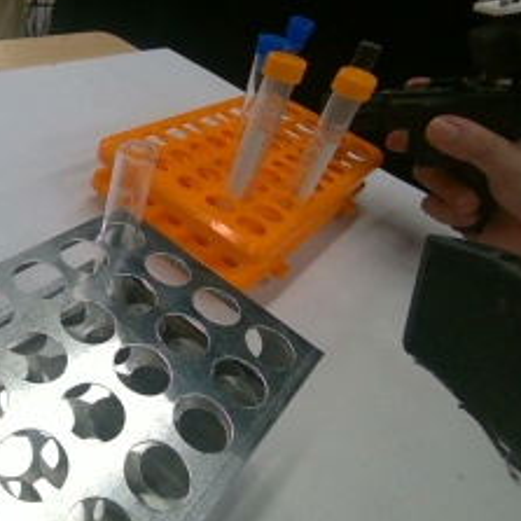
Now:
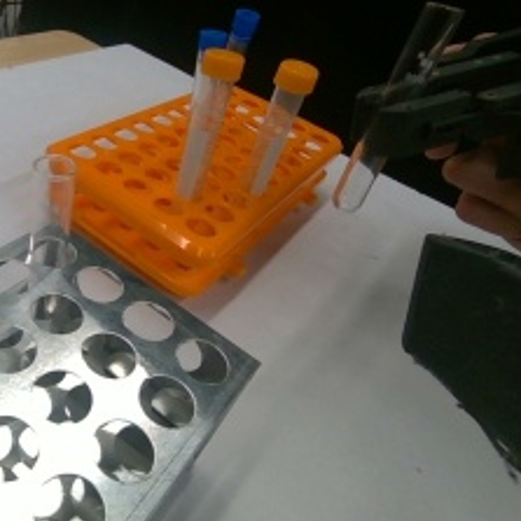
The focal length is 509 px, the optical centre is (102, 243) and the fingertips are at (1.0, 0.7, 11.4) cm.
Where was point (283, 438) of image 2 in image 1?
[328, 435]
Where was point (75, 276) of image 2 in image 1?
[144, 261]
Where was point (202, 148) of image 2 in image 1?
[257, 148]
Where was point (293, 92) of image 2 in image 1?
[350, 98]
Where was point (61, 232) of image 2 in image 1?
[127, 219]
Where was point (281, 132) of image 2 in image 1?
[330, 139]
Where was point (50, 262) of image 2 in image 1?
[118, 246]
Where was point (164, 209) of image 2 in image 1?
[215, 206]
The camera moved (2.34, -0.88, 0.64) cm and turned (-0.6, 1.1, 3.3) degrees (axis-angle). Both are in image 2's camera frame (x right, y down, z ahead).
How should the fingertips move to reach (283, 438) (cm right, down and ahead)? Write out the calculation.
In image 1: (328, 435)
Lens distortion: small
Without the rotation = (328, 435) rotated by (0.6, -1.1, -3.3) degrees = (326, 414)
Disparity in x = 326 - 283 = 43 px
Pixels from centre = 326 - 102 = 224 px
Depth = (focal length * move right - pixels from centre * move ahead) / disparity = (509 * 2.34 - 224 * 0.64) / 43 = (1191.06 - 143.36) / 43 = 1047.7 / 43 = 24.4 cm
Right of the camera = (x - centre x) * depth / focal length = (283 - 102) * 24.4 / 509 = 8.7 cm
Down from the camera = (y - centre y) * depth / focal length = (438 - 243) * 24.4 / 509 = 9.3 cm
Offset = (right, down, depth) - fingertips = (8.7, 9.3, 24.4) - (1.0, 0.7, 11.4) = (7.7, 8.6, 13.0) cm
Between the fingers? no
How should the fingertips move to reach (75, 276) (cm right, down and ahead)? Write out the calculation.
In image 1: (144, 261)
Lens distortion: small
Without the rotation = (144, 261) rotated by (0.6, -1.1, -3.3) degrees = (135, 253)
Disparity in x = 135 - 75 = 60 px
Pixels from centre = 135 - 102 = 33 px
Depth = (focal length * move right - pixels from centre * move ahead) / disparity = (509 * 2.34 - 33 * 0.64) / 60 = (1191.06 - 21.12) / 60 = 1169.94 / 60 = 19.5 cm
Right of the camera = (x - centre x) * depth / focal length = (75 - 102) * 19.5 / 509 = -1.0 cm
Down from the camera = (y - centre y) * depth / focal length = (276 - 243) * 19.5 / 509 = 1.3 cm
Offset = (right, down, depth) - fingertips = (-1.0, 1.3, 19.5) - (1.0, 0.7, 11.4) = (-2.0, 0.6, 8.1) cm
Between the fingers? no
